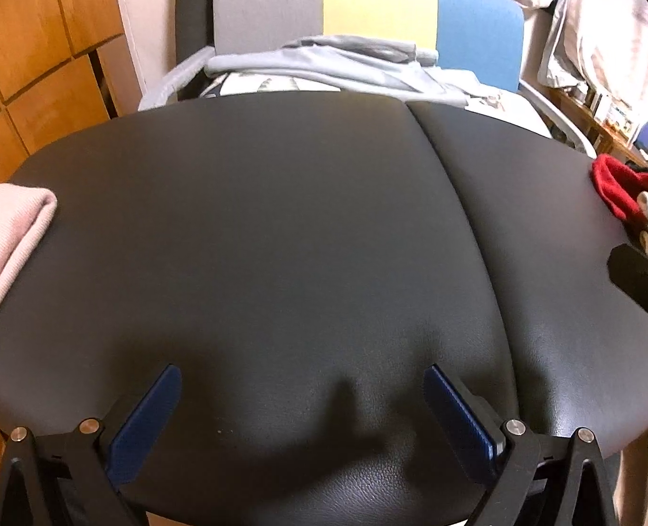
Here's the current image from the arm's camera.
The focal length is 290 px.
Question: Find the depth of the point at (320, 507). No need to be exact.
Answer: Close to 13 cm.

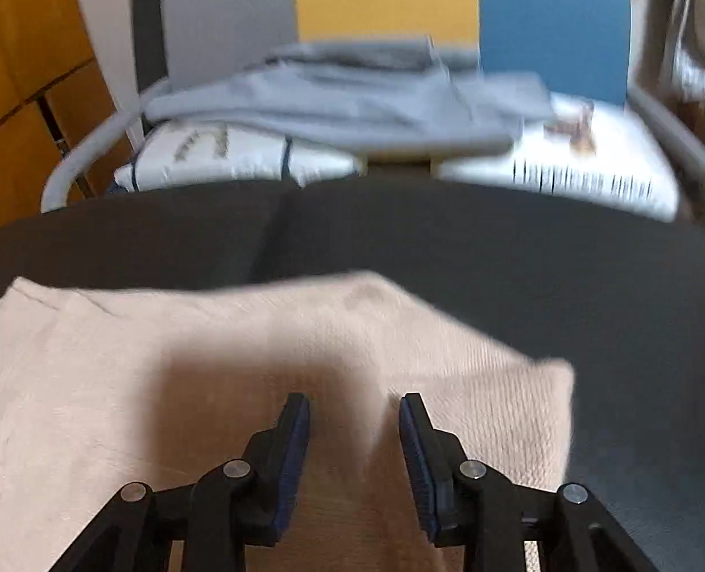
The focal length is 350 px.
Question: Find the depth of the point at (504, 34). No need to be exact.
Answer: Close to 51 cm.

